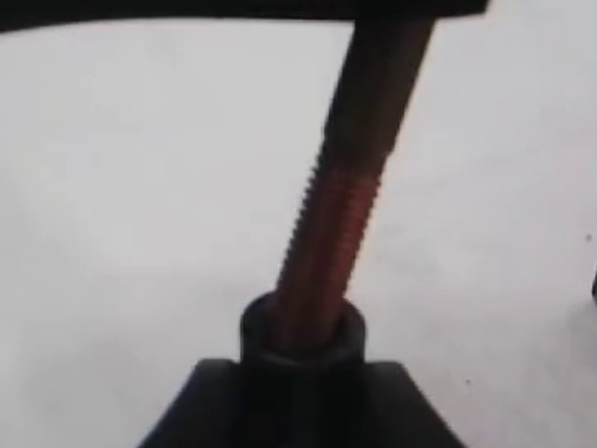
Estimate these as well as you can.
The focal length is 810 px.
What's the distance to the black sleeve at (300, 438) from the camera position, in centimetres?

11.4

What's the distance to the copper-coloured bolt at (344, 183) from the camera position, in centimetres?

10.0

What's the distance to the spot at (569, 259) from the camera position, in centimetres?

38.4

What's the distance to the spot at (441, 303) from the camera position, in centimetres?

36.3

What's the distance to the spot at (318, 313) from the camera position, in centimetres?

11.2

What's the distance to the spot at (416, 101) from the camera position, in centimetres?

48.9

